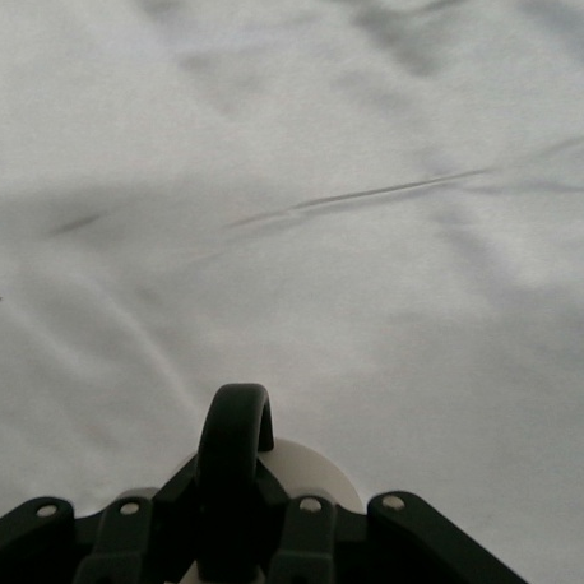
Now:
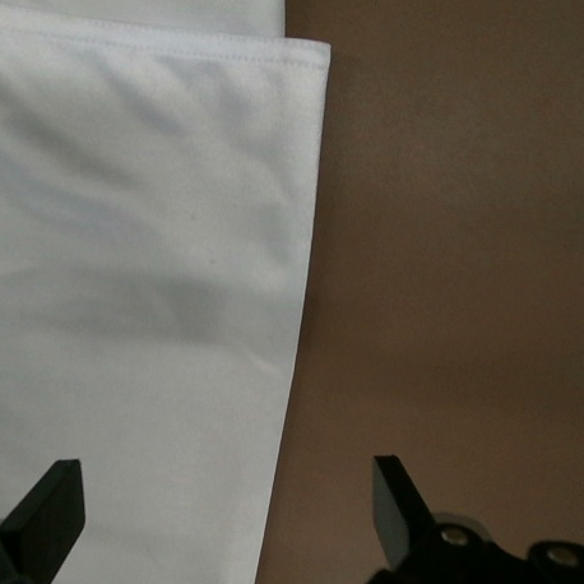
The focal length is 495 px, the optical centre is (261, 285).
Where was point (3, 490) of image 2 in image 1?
[550, 409]
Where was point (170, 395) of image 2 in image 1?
out of view
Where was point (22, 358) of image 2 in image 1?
[582, 243]
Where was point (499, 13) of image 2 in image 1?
out of view
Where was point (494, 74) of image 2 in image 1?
out of view
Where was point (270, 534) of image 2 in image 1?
out of view
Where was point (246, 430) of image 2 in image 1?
out of view
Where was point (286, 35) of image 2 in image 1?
out of view
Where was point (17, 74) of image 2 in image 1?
out of view
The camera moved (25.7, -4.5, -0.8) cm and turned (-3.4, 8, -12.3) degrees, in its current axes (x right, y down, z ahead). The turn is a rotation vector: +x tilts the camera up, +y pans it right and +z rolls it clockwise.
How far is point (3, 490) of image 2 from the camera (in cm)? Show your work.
In image 1: (550, 409)
Lens distortion: small
Corrected for the turn = (550, 409) rotated by (3.4, -8, 12.3) degrees = (434, 418)
Disparity in x = 434 - 3 = 431 px
Pixels from centre = 434 - 261 = 173 px
Depth = (focal length × move right - pixels from centre × move ahead) / disparity = (495 × 25.7 - 173 × (-0.8)) / 431 = (12721.5 - (-138.4)) / 431 = 12859.9 / 431 = 29.8 cm
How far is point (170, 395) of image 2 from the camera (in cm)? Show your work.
In image 1: out of view, so can't triangulate
Depth ≈ 27.2 cm
